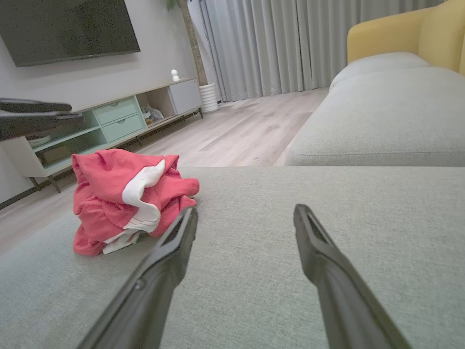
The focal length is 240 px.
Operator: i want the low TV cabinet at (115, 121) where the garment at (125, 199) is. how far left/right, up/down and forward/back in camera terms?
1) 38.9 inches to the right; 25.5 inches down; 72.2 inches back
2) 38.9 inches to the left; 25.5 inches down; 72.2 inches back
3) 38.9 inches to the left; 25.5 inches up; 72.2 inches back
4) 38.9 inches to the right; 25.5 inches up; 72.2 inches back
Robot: 1)
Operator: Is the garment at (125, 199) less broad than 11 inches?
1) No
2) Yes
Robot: 2)
